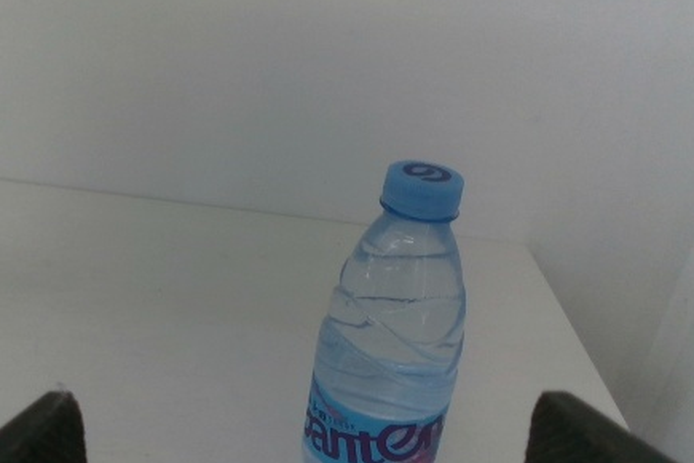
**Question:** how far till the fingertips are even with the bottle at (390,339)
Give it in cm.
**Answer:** 17.3

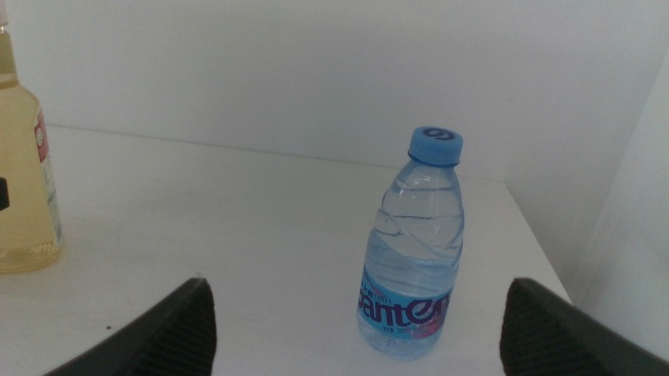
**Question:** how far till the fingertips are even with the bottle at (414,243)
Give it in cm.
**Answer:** 17.2

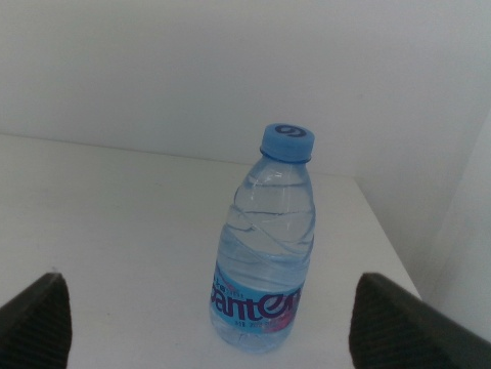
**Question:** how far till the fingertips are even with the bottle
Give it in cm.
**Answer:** 17.2

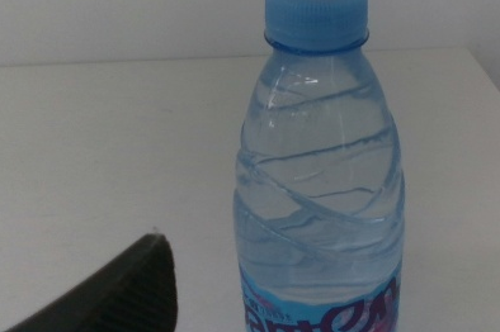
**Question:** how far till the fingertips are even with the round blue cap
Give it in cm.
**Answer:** 6.2

